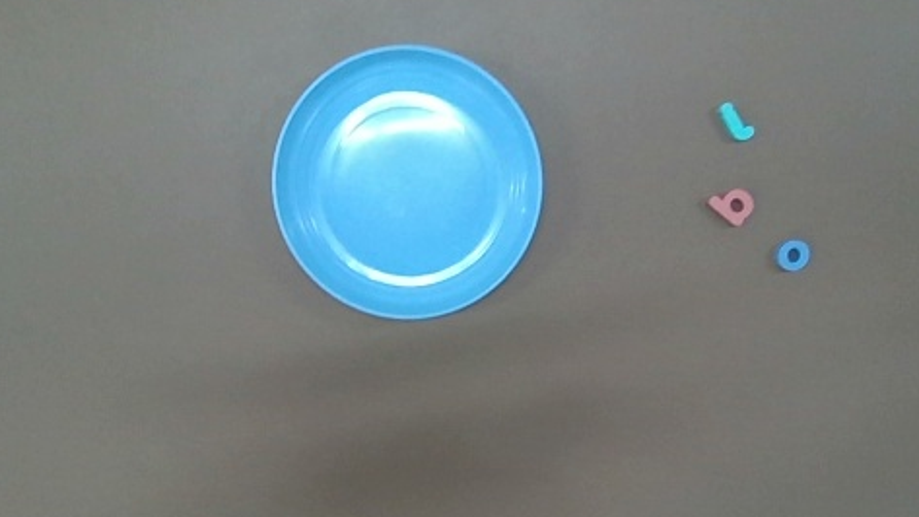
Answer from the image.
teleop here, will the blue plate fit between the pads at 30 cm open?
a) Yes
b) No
a
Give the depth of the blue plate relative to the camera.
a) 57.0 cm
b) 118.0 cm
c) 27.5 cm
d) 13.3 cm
a
